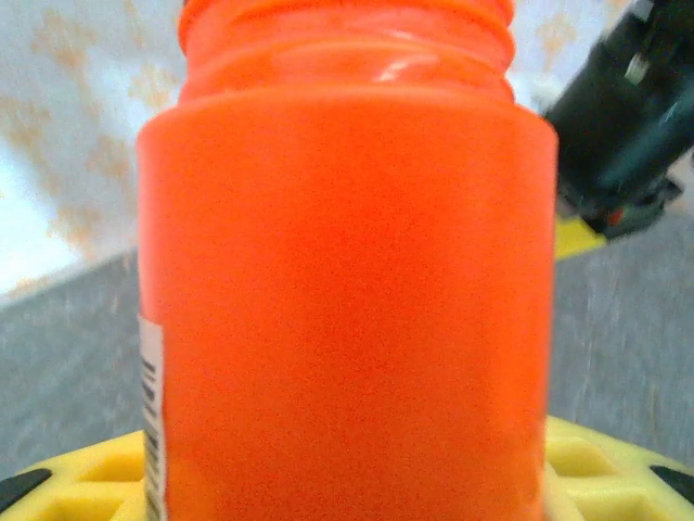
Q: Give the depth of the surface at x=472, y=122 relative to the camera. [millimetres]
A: 45 millimetres
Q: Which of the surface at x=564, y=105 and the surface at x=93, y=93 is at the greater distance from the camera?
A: the surface at x=93, y=93
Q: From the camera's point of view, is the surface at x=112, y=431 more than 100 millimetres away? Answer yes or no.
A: yes
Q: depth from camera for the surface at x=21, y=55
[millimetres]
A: 407 millimetres
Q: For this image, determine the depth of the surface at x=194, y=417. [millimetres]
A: 49 millimetres
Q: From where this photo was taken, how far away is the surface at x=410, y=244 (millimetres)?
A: 44 millimetres
